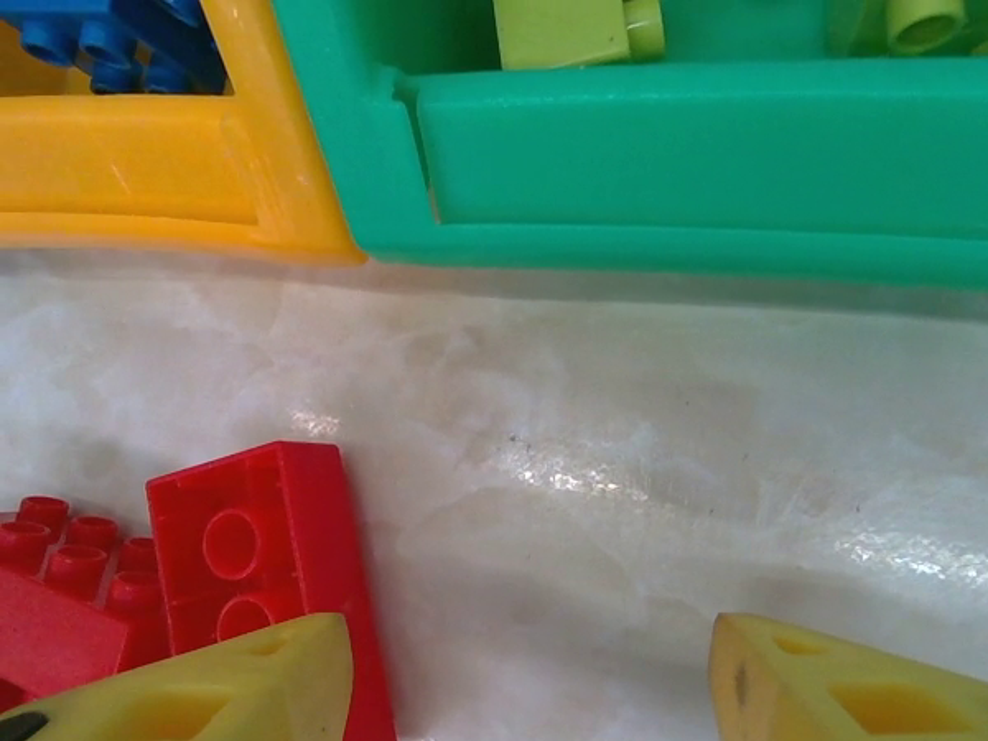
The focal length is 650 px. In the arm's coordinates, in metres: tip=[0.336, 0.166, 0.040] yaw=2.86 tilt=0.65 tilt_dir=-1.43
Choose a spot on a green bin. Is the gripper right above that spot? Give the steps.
Green bin: pixel (692, 165)
Where the gripper would land: (578, 609)
Gap right in the picture ~ 0.025 m
Gap up in the picture ~ 0.065 m
Picture right, in the arm's axes = (cos(yaw), sin(yaw)) = (cos(2.86), sin(2.86)) = (-0.961, 0.278)
Picture up, in the arm's axes = (-sin(yaw), cos(yaw)) = (-0.278, -0.961)
Move = gap right * picture right + gap up * picture up = 0.025 * (-0.961, 0.278) + 0.065 * (-0.278, -0.961) = (-0.042, -0.056) m
New position = tip + move = (0.336, 0.166) + (-0.042, -0.056) = (0.294, 0.110) m
Distance to move = sqrt((-0.042)**2 + (-0.056)**2) = 0.070 m
Lined up (within 0.02 m)? 0.070 >= 0.02, so no
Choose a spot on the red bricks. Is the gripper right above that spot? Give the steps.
Red bricks: pixel (272, 552)
Where the gripper would land: (578, 609)
Gap right in the picture ~ -0.054 m
Gap up in the picture ~ 0.011 m
Picture right, in the arm's axes = (cos(yaw), sin(yaw)) = (cos(2.86), sin(2.86)) = (-0.961, 0.278)
Picture up, in the arm's axes = (-sin(yaw), cos(yaw)) = (-0.278, -0.961)
Move = gap right * picture right + gap up * picture up = -0.054 * (-0.961, 0.278) + 0.011 * (-0.278, -0.961) = (0.049, -0.026) m
New position = tip + move = (0.336, 0.166) + (0.049, -0.026) = (0.385, 0.140) m
Distance to move = sqrt(0.049**2 + (-0.026)**2) = 0.055 m
Lined up (within 0.02 m)? 0.055 >= 0.02, so no
